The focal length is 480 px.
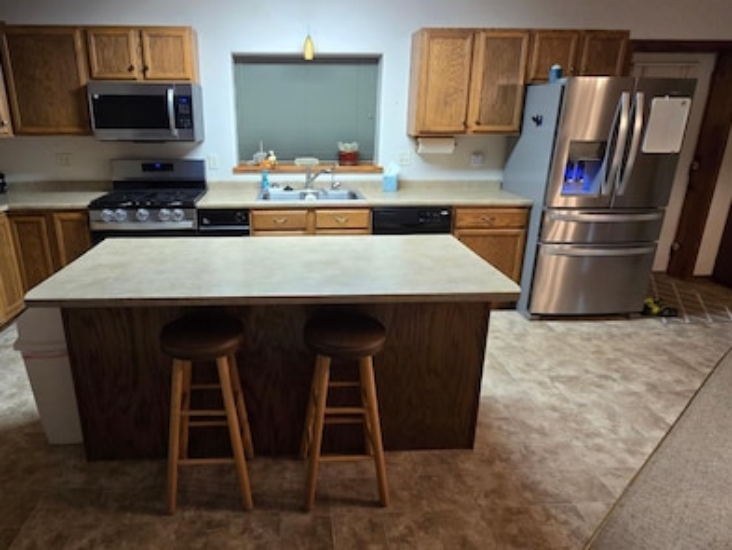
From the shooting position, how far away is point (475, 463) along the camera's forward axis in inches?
83.6

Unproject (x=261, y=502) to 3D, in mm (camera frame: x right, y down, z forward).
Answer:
(-407, 868, 1802)

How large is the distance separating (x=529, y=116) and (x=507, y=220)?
76cm

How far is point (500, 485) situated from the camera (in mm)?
2006

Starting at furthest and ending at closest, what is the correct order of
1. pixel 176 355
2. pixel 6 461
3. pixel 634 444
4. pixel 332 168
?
1. pixel 332 168
2. pixel 634 444
3. pixel 6 461
4. pixel 176 355

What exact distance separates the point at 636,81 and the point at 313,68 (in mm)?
2589

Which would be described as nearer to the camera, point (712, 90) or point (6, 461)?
point (6, 461)

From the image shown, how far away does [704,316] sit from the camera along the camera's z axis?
3947mm

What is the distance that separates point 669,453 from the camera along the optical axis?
231cm

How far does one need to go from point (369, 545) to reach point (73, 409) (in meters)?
1.36

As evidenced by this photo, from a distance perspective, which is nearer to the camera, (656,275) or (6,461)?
(6,461)

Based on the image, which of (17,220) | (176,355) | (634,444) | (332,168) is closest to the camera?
(176,355)

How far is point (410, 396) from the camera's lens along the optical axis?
2.08m

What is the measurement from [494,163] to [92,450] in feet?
11.6

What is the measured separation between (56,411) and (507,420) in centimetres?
210

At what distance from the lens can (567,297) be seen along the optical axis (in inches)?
145

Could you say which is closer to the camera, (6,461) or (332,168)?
(6,461)

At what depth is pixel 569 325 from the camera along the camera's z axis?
3681mm

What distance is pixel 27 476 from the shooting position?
1828 mm

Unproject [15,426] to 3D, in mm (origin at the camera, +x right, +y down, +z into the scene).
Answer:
(-1689, 727, 2132)

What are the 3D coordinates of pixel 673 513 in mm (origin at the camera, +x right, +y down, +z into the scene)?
(1138, 898, 1963)

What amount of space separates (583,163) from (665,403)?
1.57m

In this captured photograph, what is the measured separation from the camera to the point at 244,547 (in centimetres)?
161
